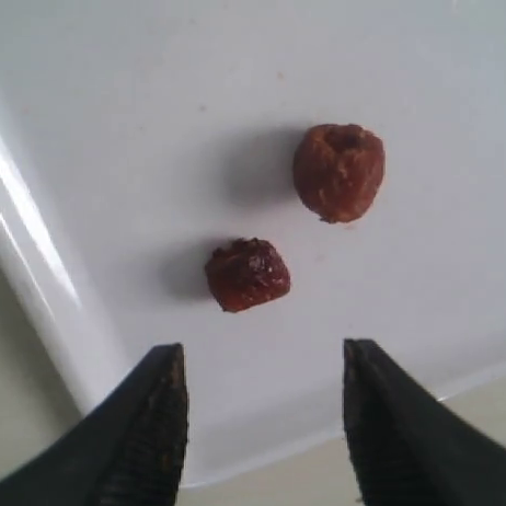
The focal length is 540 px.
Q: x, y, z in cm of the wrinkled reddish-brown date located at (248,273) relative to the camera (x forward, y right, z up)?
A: (16.2, -0.3, -1.0)
